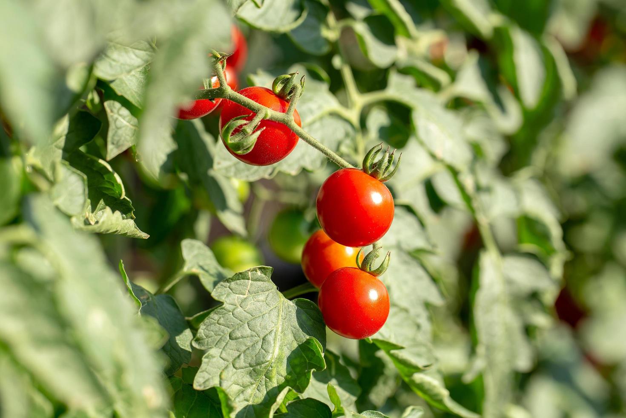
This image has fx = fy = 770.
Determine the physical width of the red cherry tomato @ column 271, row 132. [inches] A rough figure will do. 1
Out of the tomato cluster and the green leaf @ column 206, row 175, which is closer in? tomato cluster
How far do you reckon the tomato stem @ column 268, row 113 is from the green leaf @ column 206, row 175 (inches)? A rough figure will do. 3
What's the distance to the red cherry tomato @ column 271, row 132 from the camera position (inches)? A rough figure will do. 9
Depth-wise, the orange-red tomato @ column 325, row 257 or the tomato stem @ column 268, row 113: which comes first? tomato stem
